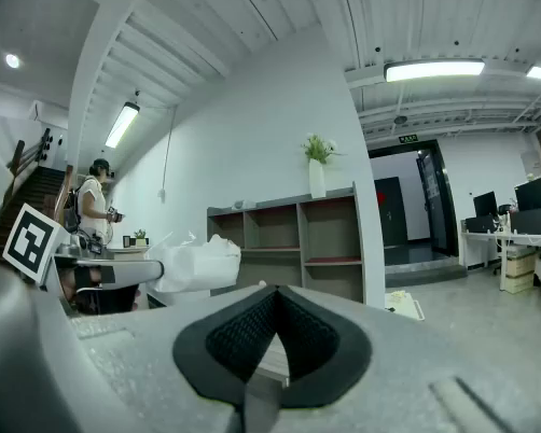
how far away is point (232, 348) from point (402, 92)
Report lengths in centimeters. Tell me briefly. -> The distance is about 259cm.
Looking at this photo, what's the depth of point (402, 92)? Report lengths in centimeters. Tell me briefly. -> It's about 131cm away.
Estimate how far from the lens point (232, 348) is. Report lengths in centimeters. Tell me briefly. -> Roughly 7cm.
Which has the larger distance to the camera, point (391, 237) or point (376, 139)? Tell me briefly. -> Probably point (391, 237).
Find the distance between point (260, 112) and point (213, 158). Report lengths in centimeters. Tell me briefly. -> Straight line: 50cm.
